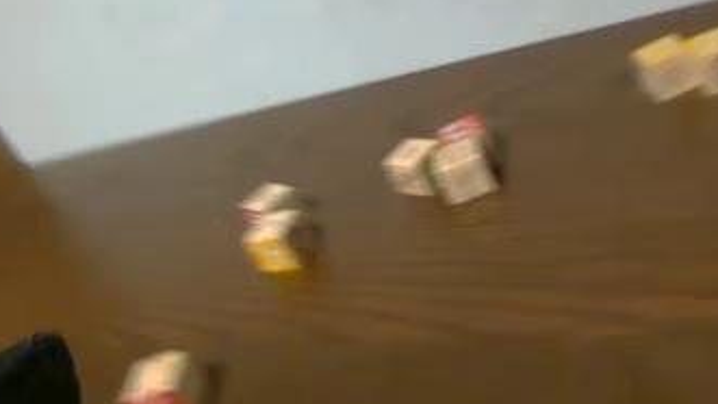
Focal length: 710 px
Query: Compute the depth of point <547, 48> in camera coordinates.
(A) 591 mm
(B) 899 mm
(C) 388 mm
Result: (A) 591 mm
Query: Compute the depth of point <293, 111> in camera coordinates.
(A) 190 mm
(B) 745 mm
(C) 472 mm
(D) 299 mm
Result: (B) 745 mm
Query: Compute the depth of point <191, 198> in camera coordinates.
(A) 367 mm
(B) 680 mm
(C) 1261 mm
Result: (B) 680 mm
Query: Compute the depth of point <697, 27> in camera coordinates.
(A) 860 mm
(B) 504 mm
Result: (B) 504 mm
